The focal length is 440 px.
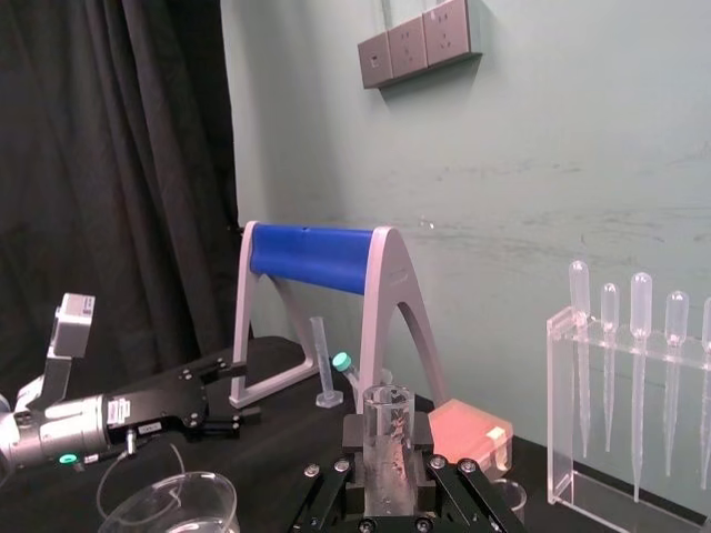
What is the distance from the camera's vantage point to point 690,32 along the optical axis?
0.511 m

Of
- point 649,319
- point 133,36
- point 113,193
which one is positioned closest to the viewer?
point 649,319

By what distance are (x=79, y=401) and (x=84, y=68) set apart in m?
0.930

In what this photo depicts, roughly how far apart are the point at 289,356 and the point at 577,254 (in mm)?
529

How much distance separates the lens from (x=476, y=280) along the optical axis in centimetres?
83.5

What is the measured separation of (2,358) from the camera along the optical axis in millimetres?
1081

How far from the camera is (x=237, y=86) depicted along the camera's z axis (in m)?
1.330

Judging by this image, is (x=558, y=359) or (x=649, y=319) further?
(x=558, y=359)

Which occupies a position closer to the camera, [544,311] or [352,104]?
[544,311]

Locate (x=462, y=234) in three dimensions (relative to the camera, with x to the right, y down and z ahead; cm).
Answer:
(19.5, -7.4, 83.2)

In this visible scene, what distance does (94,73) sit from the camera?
3.330 feet

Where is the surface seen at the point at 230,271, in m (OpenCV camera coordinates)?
(-0.307, -0.005, 1.039)

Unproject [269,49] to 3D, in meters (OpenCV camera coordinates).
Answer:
(-0.240, -0.596, 1.155)

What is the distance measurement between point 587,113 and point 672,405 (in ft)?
1.423

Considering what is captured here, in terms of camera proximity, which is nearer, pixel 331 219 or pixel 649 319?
pixel 649 319

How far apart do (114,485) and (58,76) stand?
0.993m

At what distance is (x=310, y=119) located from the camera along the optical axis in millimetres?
1097

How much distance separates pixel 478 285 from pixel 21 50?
1156 millimetres

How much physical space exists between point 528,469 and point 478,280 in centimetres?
41.5

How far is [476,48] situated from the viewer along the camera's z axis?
2.276 feet

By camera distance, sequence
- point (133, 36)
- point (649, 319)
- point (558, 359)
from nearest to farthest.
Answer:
1. point (649, 319)
2. point (558, 359)
3. point (133, 36)

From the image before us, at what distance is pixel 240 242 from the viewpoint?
118.2cm

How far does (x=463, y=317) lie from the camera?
0.880 meters
